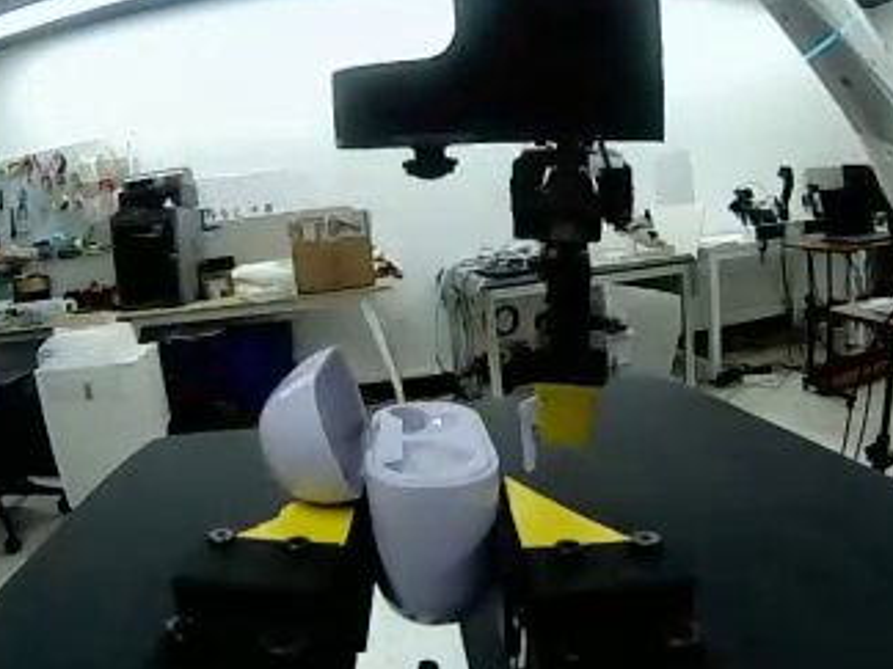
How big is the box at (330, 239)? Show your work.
Real span ~ 34.3 cm
Edges: (327, 211), (337, 290)
Span in the image = sqrt((337 - 327)**2 + (290 - 211)**2) = 80 px
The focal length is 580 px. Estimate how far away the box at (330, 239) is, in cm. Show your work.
Depth = focal length * real span / span in the image = 580 * 34.3 / 80 = 248.7 cm
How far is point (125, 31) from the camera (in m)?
2.949
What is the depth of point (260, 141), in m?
3.044
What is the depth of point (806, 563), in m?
0.280
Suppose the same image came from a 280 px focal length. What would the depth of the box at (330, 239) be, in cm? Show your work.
Depth = focal length * real span / span in the image = 280 * 34.3 / 80 = 120.0 cm
